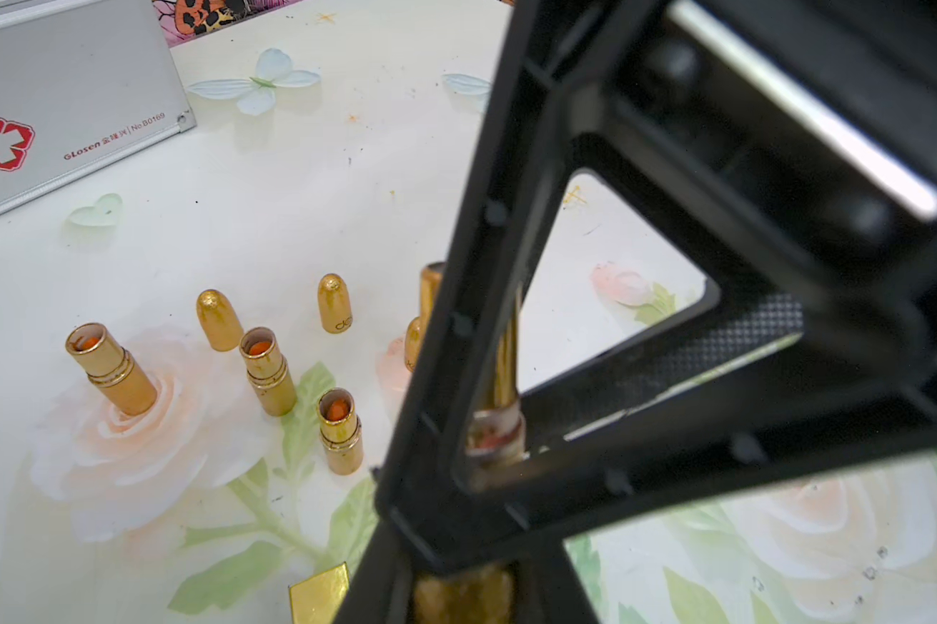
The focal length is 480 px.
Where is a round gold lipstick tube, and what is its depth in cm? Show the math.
Position in the image: (108, 364)
Edges: (75, 330), (148, 408)
Size in pixels = sqrt((148 - 75)^2 + (408 - 330)^2) = 107 px
Physical size: about 5.8 cm
Depth = focal length * physical size / size in pixels = 480 * 5.8 / 107 = 26.0 cm
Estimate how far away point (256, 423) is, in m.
0.270
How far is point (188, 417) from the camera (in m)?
0.269
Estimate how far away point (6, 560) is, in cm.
22.1
